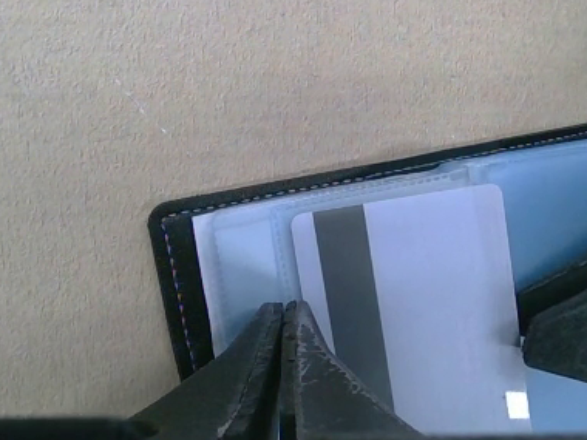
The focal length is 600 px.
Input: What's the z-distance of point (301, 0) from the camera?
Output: approximately 150 mm
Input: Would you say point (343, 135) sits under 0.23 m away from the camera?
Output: yes
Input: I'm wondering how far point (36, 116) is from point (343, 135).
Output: approximately 74 mm
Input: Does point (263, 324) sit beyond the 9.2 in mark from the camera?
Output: no
